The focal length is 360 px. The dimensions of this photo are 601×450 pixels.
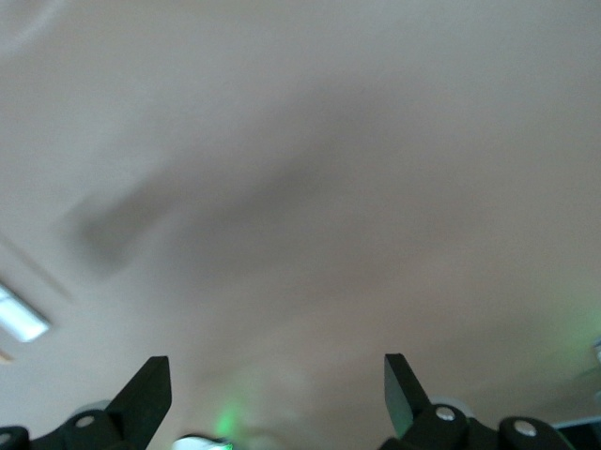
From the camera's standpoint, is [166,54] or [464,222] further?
[464,222]

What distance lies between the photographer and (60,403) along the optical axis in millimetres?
1031

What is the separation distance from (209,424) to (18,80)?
86.3cm

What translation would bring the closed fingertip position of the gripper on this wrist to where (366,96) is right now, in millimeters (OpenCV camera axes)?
(96, -233, 317)

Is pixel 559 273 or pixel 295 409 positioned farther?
pixel 295 409

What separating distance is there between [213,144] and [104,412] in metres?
0.49

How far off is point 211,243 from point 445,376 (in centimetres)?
51.9

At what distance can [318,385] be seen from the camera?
0.79 m

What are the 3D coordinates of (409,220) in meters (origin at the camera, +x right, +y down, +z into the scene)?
(0.165, -0.009, 0.559)

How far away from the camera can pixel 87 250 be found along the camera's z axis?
71.2cm

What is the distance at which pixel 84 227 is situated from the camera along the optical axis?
0.68 metres

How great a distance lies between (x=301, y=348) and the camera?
74.0 cm

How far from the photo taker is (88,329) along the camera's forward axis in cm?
83.6

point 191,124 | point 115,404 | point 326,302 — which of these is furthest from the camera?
point 326,302

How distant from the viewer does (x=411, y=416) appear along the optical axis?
0.383ft

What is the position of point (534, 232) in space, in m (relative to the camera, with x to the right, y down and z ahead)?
(0.343, 0.008, 0.533)

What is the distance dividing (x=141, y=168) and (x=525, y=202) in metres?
0.59

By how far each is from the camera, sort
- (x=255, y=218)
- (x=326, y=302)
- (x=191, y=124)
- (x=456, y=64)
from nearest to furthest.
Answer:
(x=456, y=64) < (x=191, y=124) < (x=255, y=218) < (x=326, y=302)

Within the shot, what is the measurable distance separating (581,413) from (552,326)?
0.24 metres

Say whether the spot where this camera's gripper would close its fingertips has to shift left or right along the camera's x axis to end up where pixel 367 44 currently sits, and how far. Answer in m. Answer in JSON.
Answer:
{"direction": "right", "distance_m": 0.092}

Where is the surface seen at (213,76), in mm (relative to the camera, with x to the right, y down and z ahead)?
(-124, -209, 503)

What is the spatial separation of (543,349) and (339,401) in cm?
41.9

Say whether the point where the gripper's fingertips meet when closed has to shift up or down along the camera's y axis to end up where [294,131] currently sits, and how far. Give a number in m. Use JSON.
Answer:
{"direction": "up", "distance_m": 0.196}

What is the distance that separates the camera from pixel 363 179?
539mm

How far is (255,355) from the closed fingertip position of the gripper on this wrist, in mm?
656

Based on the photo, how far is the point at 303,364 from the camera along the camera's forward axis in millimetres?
762

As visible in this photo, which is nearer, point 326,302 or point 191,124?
point 191,124
